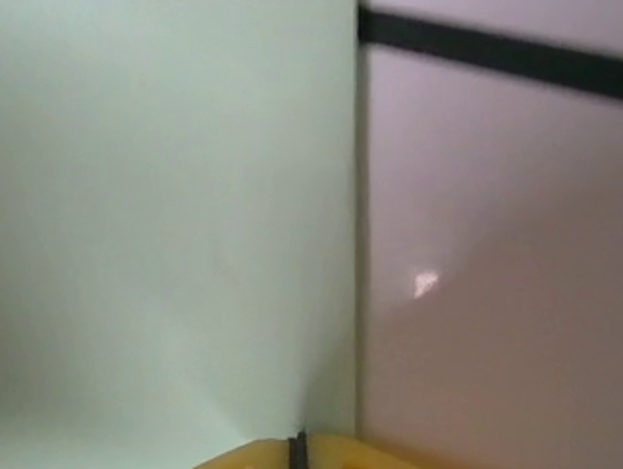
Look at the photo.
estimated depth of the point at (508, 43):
6.7 centimeters
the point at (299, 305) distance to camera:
9.3 centimeters
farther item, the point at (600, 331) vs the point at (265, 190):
the point at (265, 190)
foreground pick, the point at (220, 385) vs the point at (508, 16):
the point at (508, 16)
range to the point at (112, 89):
10.1 centimeters
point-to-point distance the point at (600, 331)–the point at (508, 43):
2.7 centimeters
